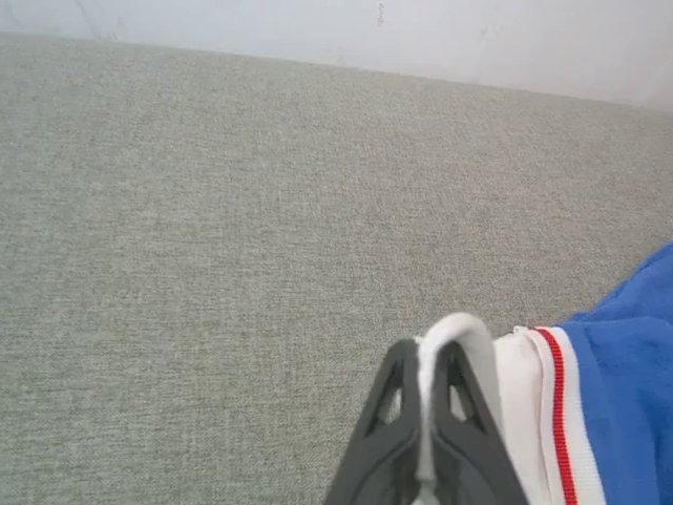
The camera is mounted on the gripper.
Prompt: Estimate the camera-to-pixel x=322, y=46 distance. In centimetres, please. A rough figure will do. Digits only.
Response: 54

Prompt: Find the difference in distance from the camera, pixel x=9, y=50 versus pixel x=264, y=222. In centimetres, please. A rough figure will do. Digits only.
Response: 11

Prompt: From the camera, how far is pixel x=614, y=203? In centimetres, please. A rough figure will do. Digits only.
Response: 30

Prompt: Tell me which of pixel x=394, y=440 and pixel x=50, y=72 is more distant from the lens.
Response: pixel x=50, y=72

